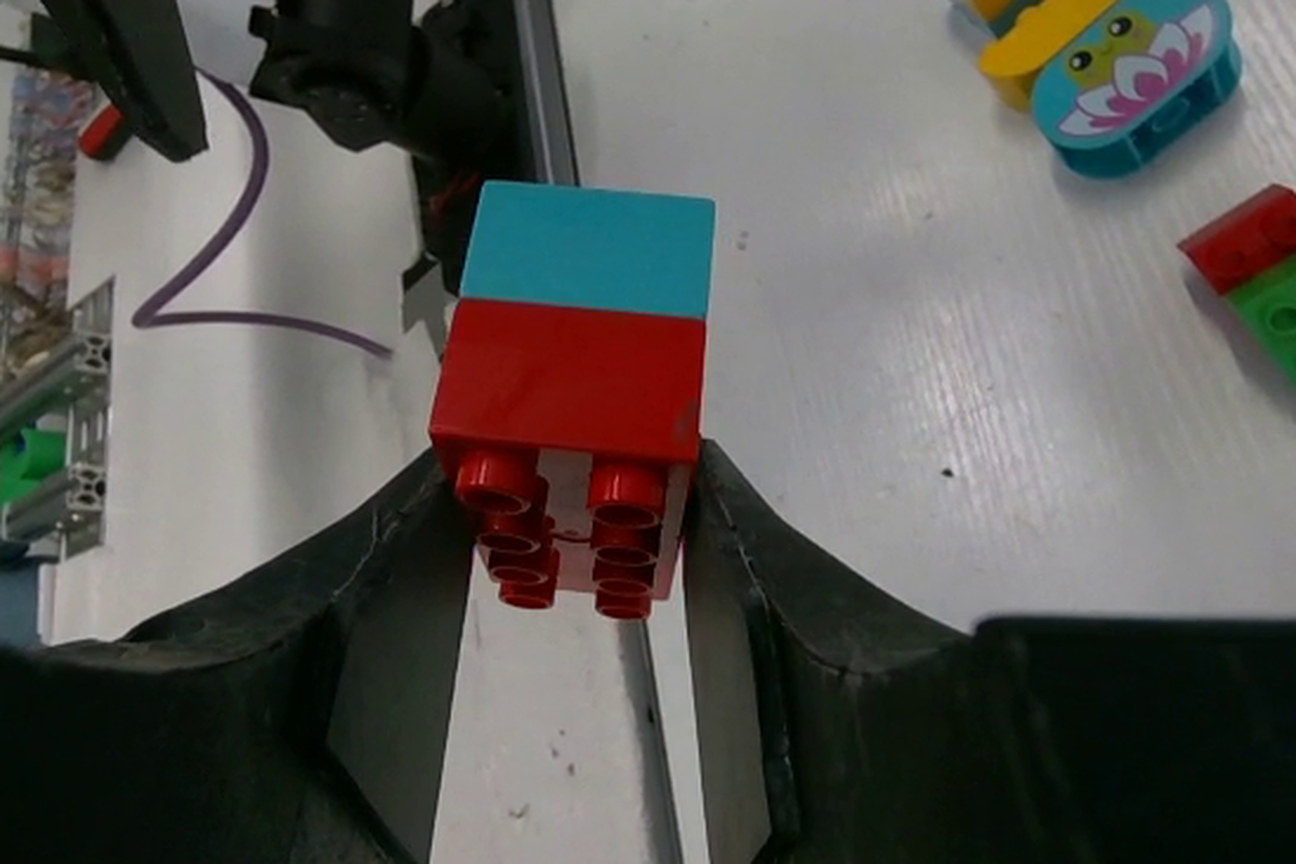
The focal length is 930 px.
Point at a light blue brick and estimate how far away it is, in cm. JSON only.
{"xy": [584, 249], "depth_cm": 11.9}
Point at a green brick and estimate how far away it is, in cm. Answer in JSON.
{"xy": [1292, 308], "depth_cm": 25.1}
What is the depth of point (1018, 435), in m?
0.324
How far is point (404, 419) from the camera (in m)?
0.539
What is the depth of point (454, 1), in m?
0.560
